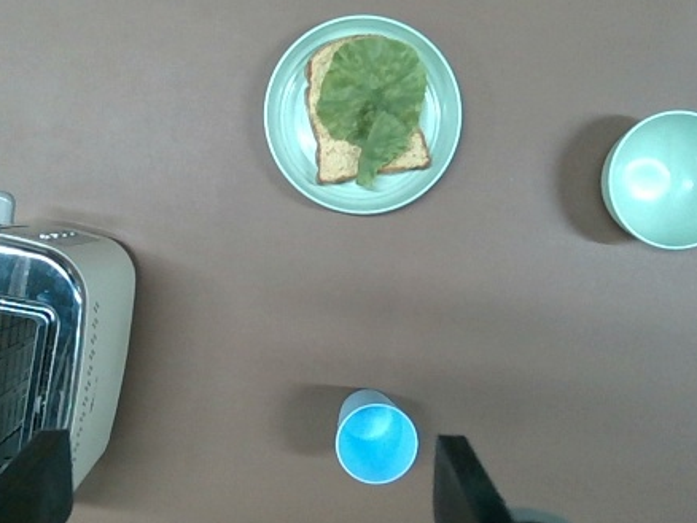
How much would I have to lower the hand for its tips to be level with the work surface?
To bring its tips level with the work surface, the hand must descend 48.9 centimetres.

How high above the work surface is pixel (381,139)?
Pixel (381,139) is 3.5 centimetres above the work surface.

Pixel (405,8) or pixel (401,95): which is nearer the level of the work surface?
Of pixel (405,8) and pixel (401,95), pixel (405,8) is lower.

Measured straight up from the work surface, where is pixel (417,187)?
Measured up from the work surface, pixel (417,187) is at 1.6 centimetres.

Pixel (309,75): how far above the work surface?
Measured up from the work surface, pixel (309,75) is at 1.7 centimetres.

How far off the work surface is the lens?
The lens's height over the work surface is 65.1 centimetres.

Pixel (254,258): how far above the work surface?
Relative to the work surface, the height of pixel (254,258) is 0.0 centimetres.

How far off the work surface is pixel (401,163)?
Pixel (401,163) is 1.9 centimetres above the work surface.

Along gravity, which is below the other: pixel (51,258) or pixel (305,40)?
Of pixel (51,258) and pixel (305,40), pixel (305,40) is lower.

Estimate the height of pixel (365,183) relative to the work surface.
Measured up from the work surface, pixel (365,183) is at 2.2 centimetres.

